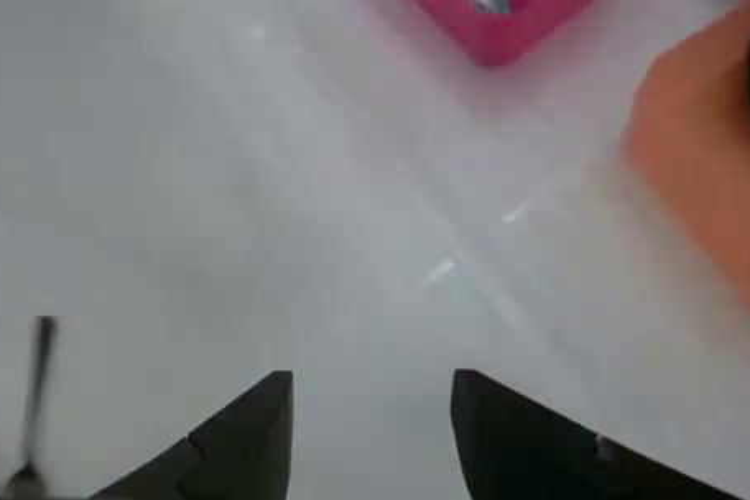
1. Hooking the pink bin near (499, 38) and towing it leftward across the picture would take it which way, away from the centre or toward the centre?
toward the centre
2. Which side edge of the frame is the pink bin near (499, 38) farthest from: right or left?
left
